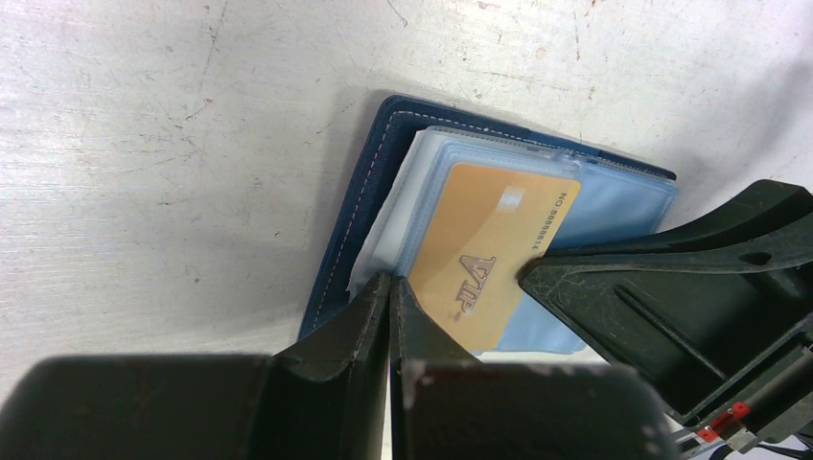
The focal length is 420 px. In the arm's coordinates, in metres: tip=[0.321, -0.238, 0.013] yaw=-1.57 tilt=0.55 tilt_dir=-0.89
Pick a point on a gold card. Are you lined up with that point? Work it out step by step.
Gold card: pixel (503, 206)
Spot straight below the gripper: (383, 273)
Error right in the picture ~ 0.039 m
Error up in the picture ~ 0.027 m
Picture right, in the arm's axes = (cos(yaw), sin(yaw)) = (cos(-1.57), sin(-1.57)) = (0.001, -1.000)
Picture up, in the arm's axes = (-sin(yaw), cos(yaw)) = (1.000, 0.001)
Move = error right * picture right + error up * picture up = 0.039 * (0.001, -1.000) + 0.027 * (1.000, 0.001) = (0.027, -0.039) m
Goal = tip + move = (0.321, -0.238) + (0.027, -0.039) = (0.348, -0.277) m
Length of the move = sqrt(0.027**2 + (-0.039)**2) = 0.047 m
Lined up (within 0.02 m)? 0.047 >= 0.02, so no
